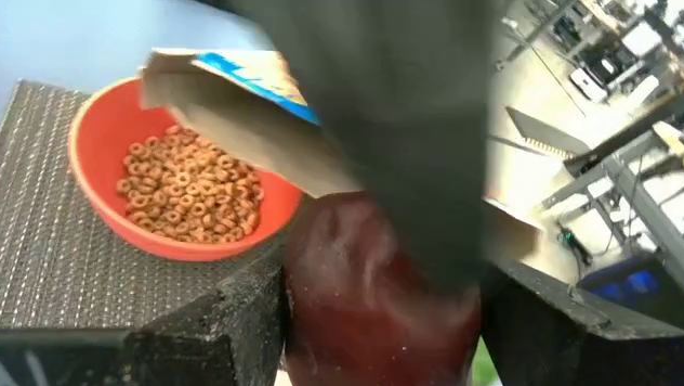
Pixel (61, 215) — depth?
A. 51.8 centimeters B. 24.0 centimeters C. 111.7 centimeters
B
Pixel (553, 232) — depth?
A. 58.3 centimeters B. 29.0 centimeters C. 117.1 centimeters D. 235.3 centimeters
D
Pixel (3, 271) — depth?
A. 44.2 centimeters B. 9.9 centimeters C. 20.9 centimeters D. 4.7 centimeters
C
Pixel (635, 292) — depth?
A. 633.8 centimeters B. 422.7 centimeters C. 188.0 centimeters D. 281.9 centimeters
C
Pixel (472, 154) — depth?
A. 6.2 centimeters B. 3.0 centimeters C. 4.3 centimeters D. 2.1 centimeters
A
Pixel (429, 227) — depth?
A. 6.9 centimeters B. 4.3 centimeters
A
